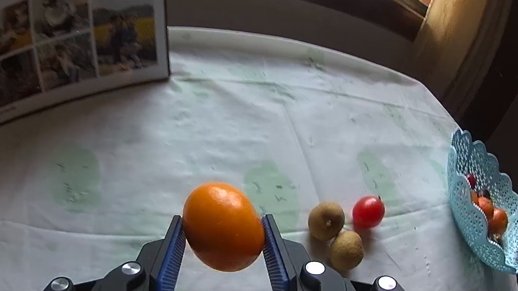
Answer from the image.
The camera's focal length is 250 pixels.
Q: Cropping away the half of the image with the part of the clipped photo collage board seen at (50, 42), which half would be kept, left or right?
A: Right.
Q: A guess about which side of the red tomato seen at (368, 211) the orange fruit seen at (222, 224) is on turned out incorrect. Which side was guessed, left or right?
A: Right.
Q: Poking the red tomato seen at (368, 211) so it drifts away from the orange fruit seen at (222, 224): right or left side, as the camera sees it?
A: Left.
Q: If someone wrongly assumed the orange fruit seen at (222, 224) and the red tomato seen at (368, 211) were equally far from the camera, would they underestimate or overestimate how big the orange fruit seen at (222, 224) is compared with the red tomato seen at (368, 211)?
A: Overestimate.
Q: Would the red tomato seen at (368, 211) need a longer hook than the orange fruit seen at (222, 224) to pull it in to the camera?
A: Yes.
